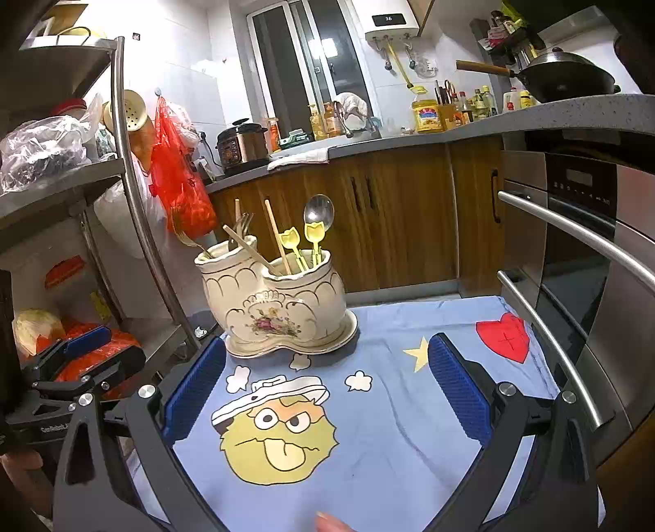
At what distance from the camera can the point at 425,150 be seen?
0.918 m

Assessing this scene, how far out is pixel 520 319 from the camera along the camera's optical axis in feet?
0.822

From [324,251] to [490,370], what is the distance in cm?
23.7

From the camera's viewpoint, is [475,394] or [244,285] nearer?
[475,394]

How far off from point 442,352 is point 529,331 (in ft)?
0.793

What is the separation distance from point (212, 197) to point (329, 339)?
1149mm

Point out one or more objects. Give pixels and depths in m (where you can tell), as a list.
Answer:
- metal shelf rack (122, 184)
- steel-fronted oven (573, 228)
- grey countertop (450, 133): 0.743 m
- red plastic bag (179, 172): 0.842 m
- large steel spoon (318, 213): 0.309 m
- holder run brown wooden cabinets (409, 213): 1.047 m

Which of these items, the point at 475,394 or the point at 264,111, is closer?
the point at 475,394

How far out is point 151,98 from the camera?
2.510 feet

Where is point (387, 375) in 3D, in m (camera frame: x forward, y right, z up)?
(0.251, 0.068, -0.116)

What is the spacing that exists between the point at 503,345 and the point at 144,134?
1284mm

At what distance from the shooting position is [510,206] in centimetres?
48.7

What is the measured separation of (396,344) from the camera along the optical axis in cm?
28.8

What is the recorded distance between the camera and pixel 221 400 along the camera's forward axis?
25.9 cm

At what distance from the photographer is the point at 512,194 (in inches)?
16.33

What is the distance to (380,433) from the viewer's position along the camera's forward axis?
0.613ft

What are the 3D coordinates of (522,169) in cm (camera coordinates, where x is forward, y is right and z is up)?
(38.9, 43.2, 21.6)

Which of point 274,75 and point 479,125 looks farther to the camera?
point 274,75
